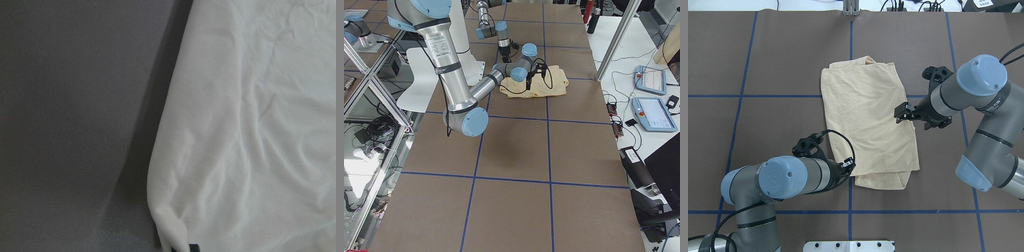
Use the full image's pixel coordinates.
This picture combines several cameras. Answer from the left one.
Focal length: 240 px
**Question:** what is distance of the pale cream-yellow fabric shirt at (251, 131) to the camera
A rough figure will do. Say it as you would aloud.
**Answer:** nineteen centimetres

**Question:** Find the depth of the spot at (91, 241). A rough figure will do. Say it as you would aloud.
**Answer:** fifteen centimetres

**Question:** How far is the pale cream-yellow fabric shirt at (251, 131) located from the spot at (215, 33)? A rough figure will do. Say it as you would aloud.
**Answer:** eight centimetres

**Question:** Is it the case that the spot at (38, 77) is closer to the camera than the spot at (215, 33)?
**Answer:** yes

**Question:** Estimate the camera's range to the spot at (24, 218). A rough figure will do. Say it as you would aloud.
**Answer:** thirteen centimetres

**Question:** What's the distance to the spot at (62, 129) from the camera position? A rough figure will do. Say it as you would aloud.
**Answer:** fourteen centimetres

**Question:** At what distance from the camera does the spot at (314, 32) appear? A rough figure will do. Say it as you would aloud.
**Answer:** twenty-one centimetres

